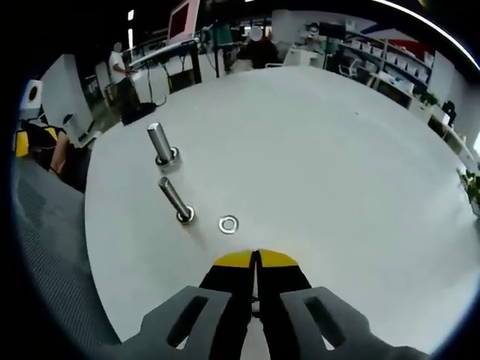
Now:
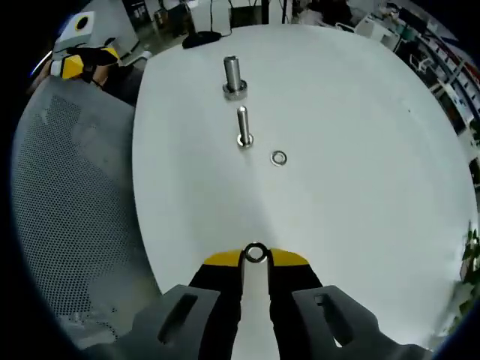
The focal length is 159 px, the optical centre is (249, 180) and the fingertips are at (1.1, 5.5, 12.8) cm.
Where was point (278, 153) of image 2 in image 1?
[227, 218]
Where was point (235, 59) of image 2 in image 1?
[159, 128]
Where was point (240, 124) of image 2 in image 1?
[170, 199]
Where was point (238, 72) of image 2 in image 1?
[166, 140]
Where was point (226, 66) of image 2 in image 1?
[151, 137]
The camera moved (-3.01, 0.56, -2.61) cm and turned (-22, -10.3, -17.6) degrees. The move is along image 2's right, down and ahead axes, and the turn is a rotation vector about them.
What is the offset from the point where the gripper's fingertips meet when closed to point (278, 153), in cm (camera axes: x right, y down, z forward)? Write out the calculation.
Same point in image 1: (227, 218)
Lens distortion: too large to triangulate
Depth ≈ 18.6 cm
Right of the camera = (x - centre x) * depth / focal length = (278 - 249) * 18.6 / 159 = 3.4 cm
Down from the camera = (y - centre y) * depth / focal length = (153 - 180) * 18.6 / 159 = -3.2 cm
Offset = (right, down, depth) - fingertips = (3.4, -3.2, 18.6) - (1.1, 5.5, 12.8) = (2.3, -8.7, 5.8) cm
Is that point where the fingertips would close? no
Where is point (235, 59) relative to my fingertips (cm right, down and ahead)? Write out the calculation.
Same point in image 1: (159, 128)
Lens distortion: too large to triangulate
Depth ≈ 15.6 cm
Right of the camera ≈ -1.7 cm
Down from the camera ≈ -15.1 cm
Offset = (right, down, depth) - fingertips = (-1.7, -15.1, 15.6) - (1.1, 5.5, 12.8) = (-2.8, -20.6, 2.8) cm
Is that point where the fingertips would close? no
